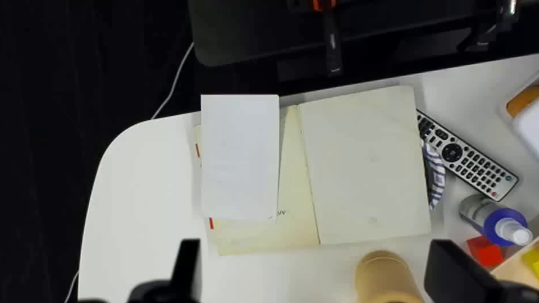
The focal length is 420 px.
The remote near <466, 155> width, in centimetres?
about 4.9 cm
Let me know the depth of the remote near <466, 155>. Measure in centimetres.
about 65.5 cm
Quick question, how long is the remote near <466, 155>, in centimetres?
about 17.0 cm
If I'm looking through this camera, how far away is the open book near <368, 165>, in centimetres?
about 67.4 cm
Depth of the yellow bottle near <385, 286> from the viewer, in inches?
about 22.8 in
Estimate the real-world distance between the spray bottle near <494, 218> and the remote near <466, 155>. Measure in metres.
about 0.134 m
